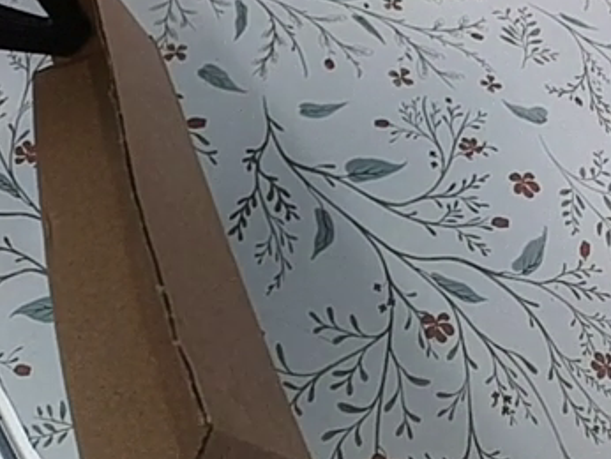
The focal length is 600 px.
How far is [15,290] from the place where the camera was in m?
0.273

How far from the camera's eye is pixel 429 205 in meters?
0.303

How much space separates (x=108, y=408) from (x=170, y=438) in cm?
1.8

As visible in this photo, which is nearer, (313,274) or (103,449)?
(103,449)

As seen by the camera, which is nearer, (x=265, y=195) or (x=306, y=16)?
(x=265, y=195)

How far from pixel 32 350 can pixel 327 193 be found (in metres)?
0.164

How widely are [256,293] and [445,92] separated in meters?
0.160

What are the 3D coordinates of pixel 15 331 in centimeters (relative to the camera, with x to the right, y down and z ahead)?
(-14.0, 4.9, 26.4)

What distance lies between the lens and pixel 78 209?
0.168 m

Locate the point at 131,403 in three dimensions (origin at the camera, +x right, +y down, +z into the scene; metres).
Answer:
(-0.039, 0.039, 0.127)

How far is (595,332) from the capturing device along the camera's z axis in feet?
0.906

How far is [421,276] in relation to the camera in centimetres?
28.6

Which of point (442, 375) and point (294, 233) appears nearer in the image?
point (442, 375)

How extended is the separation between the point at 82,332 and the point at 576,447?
0.743ft

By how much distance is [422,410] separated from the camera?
0.847ft

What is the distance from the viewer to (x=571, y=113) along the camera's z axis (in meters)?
0.333

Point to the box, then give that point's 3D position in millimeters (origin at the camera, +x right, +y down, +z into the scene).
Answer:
(124, 309), at (-44, 20, 143)

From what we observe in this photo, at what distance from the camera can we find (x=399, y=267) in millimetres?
288
